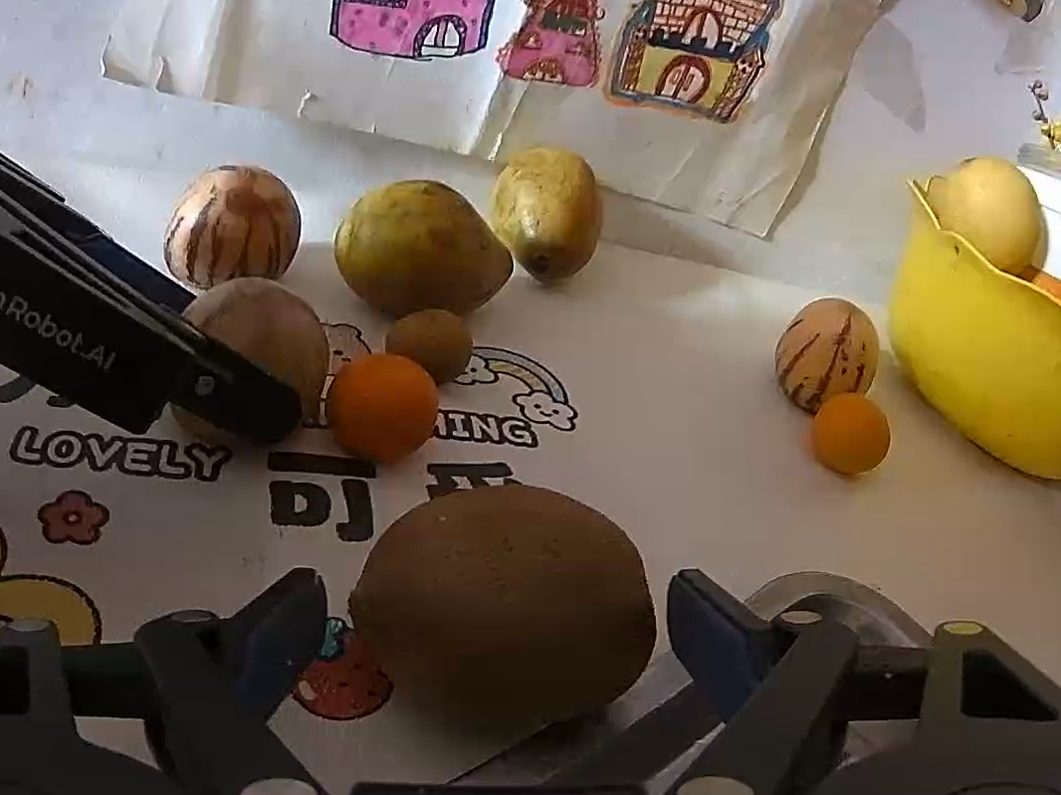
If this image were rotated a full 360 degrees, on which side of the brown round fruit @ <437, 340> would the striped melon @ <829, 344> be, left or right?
right
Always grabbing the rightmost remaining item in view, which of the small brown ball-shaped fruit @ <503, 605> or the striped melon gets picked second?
the small brown ball-shaped fruit
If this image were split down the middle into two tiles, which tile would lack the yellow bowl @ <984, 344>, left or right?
left
